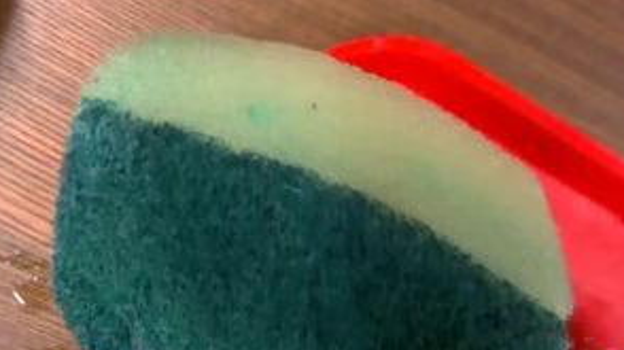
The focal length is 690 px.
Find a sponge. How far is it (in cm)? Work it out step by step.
Pixel: (313, 287)
Edge pixels: (62, 307), (562, 332)
Apparent span = sqrt((562 - 62)**2 + (332 - 307)**2) = 501 px
Physical span ~ 6.3 cm
Distance from the camera = focal length * physical span / apparent span = 690 * 6.3 / 501 = 8.7 cm
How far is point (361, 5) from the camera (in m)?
0.242
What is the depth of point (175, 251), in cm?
8.0
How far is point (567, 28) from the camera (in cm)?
24.6
